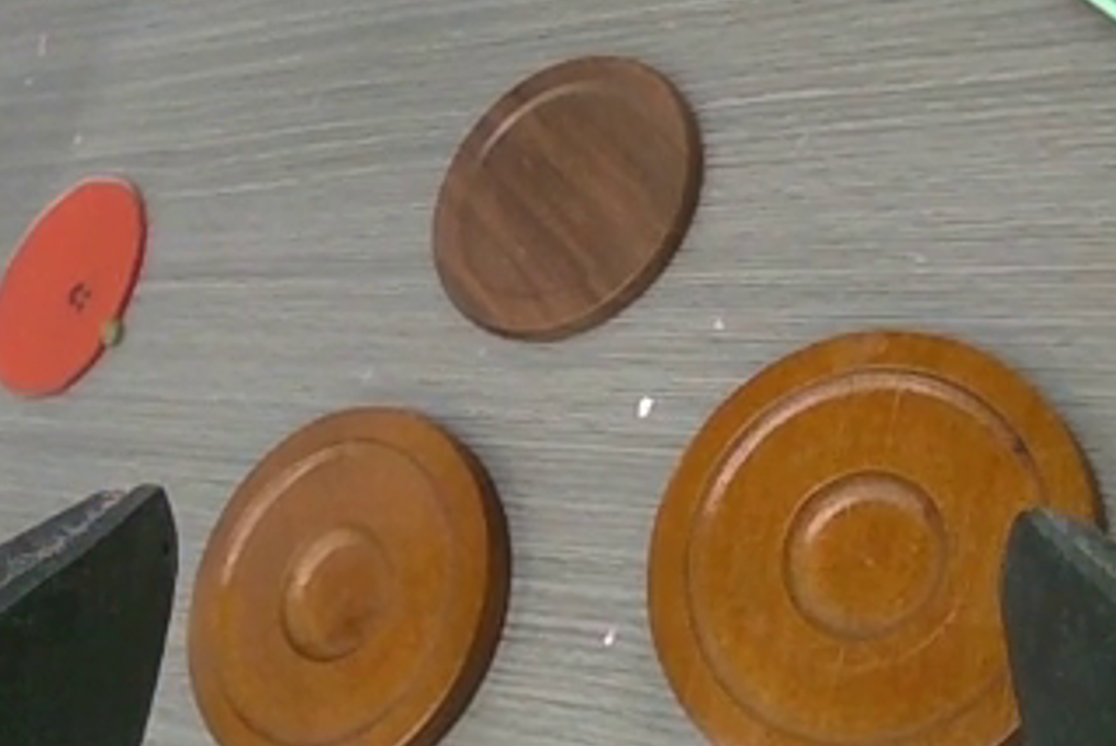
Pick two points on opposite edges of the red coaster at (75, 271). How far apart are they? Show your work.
Real size ≈ 8.5 cm
Opposite edges: (26, 394), (107, 181)
Size in the image = sqrt((107 - 26)^2 + (394 - 181)^2) = 228 px
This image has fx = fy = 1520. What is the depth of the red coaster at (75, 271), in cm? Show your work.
Distance from the camera = focal length * real size / size in the image = 1520 * 8.5 / 228 = 56.7 cm
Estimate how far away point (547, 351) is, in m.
0.43
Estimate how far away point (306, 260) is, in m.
0.50
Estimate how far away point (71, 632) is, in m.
0.12
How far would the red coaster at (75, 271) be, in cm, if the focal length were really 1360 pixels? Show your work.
Distance from the camera = focal length * real size / size in the image = 1360 * 8.5 / 228 = 50.7 cm
